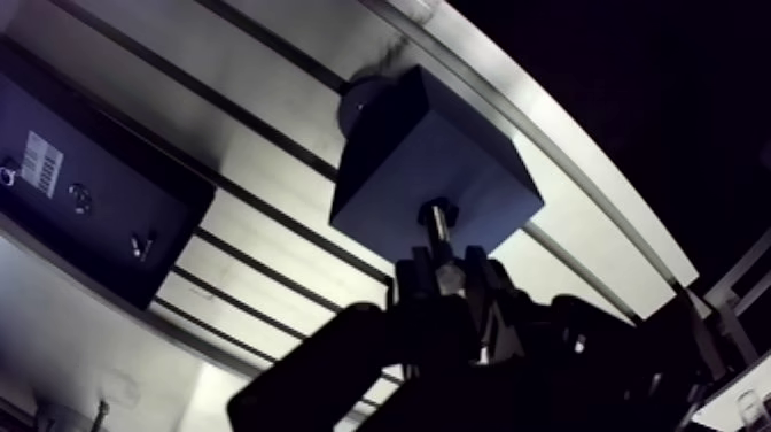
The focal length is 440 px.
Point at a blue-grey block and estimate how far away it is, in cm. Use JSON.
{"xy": [430, 167], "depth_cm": 18.9}
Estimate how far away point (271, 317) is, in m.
0.355
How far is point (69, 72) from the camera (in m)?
0.232
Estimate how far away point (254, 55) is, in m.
0.230
